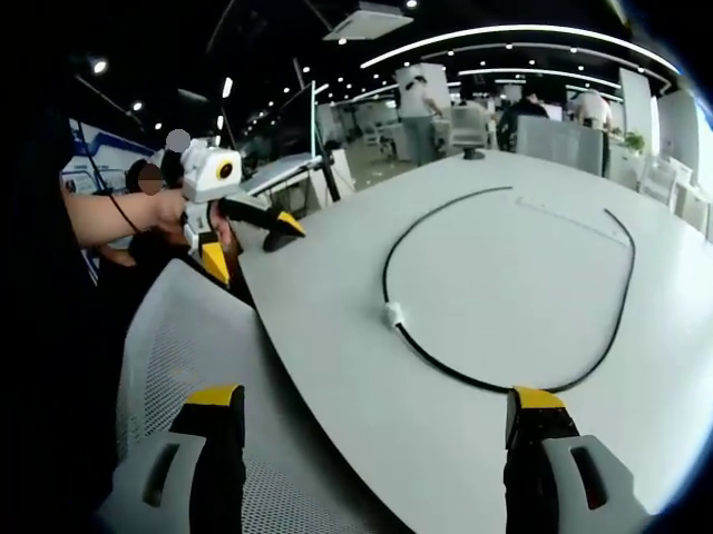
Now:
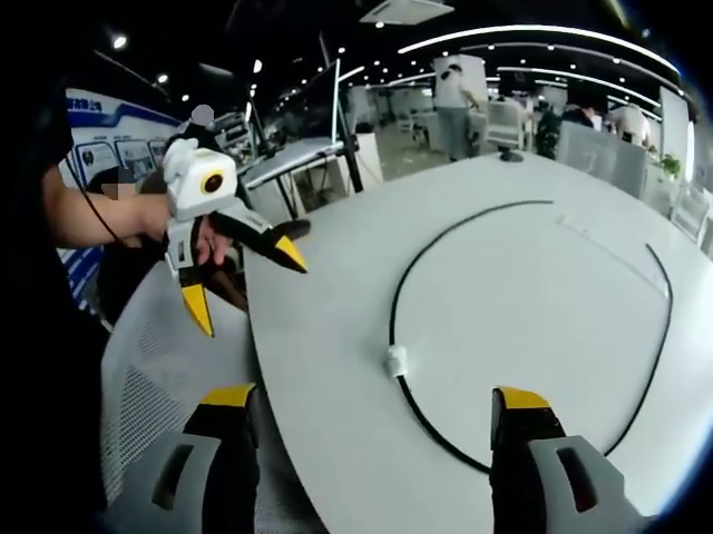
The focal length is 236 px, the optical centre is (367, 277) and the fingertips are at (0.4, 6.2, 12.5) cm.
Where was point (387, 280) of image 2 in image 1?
[374, 261]
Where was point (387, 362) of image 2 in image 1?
[386, 316]
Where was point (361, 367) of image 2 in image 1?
[362, 324]
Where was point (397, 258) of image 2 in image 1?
[380, 244]
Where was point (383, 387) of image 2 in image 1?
[384, 335]
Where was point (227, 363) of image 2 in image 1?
[240, 345]
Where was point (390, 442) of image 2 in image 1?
[399, 376]
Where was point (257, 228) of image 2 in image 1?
[261, 207]
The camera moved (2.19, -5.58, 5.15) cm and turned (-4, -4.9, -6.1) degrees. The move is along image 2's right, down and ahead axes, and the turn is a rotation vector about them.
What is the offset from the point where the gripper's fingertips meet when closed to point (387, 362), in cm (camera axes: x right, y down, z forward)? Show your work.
Same point in image 1: (386, 316)
Lens distortion: small
Corrected for the turn = (386, 316) rotated by (4, 4.9, 6.1) degrees = (403, 302)
Disparity in y = 302 - 362 = -60 px
Pixels from centre = 302 - 277 = 25 px
Depth = (focal length * move down - pixels from centre * move ahead) / disparity = (236 * (-5.58) - 25 * 5.15) / (-60) = (-1316.88 - 128.75) / (-60) = -1445.63 / (-60) = 24.1 cm
Right of the camera ≈ 2.2 cm
Down from the camera ≈ 9.2 cm
Offset = (right, down, depth) - fingertips = (2.2, 9.2, 24.1) - (0.4, 6.2, 12.5) = (1.8, 3.0, 11.6) cm
Between the fingers? no
